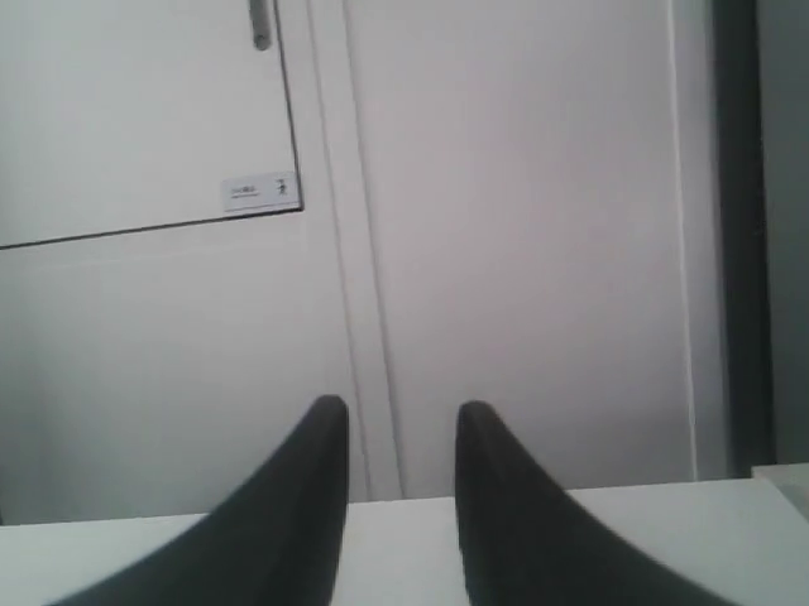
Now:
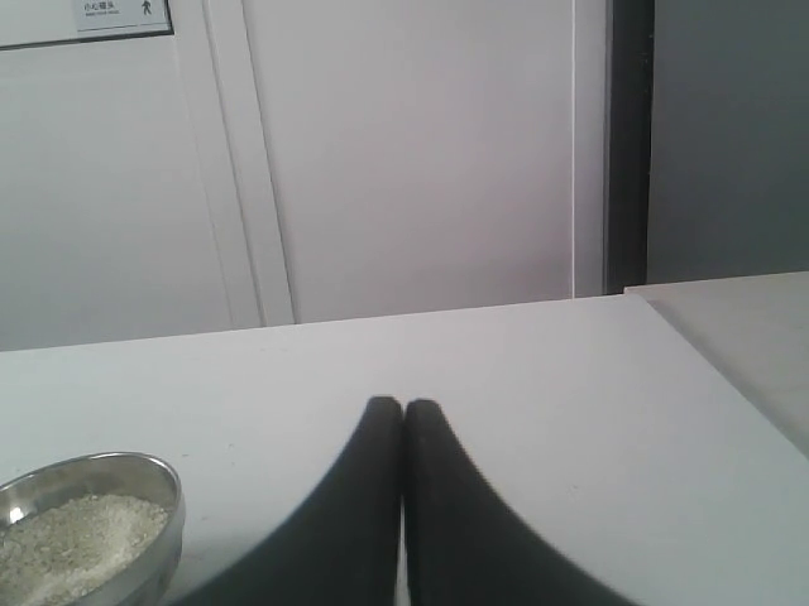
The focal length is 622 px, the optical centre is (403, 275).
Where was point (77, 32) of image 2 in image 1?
[224, 212]
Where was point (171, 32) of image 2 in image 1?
[301, 209]
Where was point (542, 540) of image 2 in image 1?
on the gripper
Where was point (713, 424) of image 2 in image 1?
out of view
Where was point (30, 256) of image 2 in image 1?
[167, 404]
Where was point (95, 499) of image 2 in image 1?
out of view
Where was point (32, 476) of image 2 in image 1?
out of view
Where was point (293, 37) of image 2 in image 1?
[407, 209]
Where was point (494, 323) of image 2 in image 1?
[612, 508]
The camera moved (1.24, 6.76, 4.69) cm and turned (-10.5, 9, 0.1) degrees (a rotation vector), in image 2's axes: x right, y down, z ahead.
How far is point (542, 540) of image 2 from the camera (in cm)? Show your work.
In image 1: it moves with the camera, so can't triangulate
Depth by eye ≈ 6.7 cm
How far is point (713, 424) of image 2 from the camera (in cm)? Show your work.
In image 1: out of view, so can't triangulate
Depth by eye ≈ 48.6 cm
